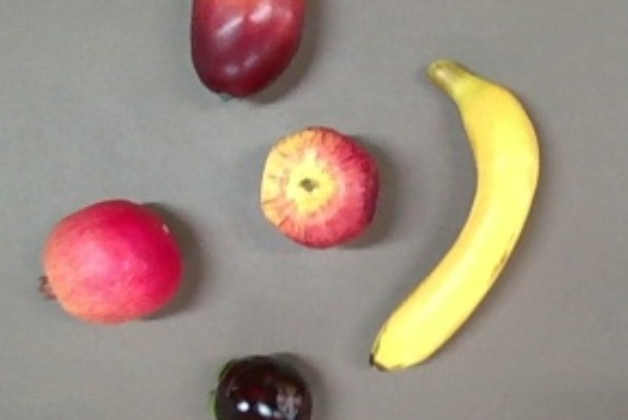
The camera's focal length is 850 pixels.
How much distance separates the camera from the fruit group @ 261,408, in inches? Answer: 19.8 inches
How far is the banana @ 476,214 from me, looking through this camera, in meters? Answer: 0.493 meters
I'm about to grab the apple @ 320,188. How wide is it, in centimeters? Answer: 6.6 centimeters
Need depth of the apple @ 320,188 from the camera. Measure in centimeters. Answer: 47.4 centimeters
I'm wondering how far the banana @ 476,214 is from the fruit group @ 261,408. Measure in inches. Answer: 6.7 inches
